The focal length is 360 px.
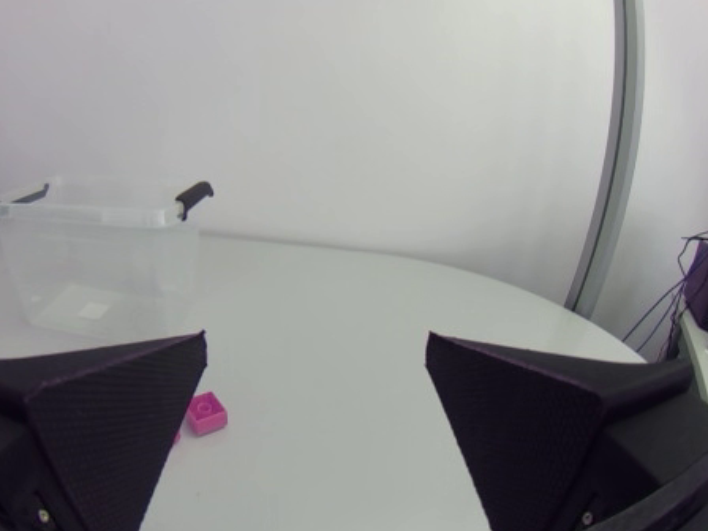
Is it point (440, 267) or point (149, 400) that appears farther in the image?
point (440, 267)

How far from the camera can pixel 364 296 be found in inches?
23.39

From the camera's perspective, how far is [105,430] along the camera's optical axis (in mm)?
50

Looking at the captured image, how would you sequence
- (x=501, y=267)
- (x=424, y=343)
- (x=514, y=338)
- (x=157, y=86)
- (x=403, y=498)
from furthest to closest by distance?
(x=501, y=267)
(x=157, y=86)
(x=514, y=338)
(x=424, y=343)
(x=403, y=498)

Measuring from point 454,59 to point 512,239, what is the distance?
1.463 feet

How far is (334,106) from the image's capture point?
0.687 metres

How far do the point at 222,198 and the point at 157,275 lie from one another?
449 mm

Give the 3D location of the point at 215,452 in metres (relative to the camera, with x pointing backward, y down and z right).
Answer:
(-0.266, 0.165, -0.116)

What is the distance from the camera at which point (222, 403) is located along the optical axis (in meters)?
0.323

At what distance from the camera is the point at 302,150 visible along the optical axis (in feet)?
2.358

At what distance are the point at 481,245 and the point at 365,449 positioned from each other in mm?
641

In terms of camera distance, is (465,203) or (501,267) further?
(501,267)

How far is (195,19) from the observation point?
1.904 feet

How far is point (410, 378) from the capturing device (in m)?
0.410

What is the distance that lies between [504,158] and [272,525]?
31.68 inches

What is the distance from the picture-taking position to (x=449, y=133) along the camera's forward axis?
0.724 m

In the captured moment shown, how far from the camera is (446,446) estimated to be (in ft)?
1.030

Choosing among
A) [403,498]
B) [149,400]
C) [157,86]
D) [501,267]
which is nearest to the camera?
[149,400]

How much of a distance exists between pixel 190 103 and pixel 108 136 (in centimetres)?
23.0

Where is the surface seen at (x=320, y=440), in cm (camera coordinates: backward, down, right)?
(-30.5, 16.2, -2.9)

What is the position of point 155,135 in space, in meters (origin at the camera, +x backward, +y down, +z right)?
(-0.673, -0.289, -0.436)

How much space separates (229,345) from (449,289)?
16.38 inches

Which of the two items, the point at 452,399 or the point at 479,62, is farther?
the point at 479,62
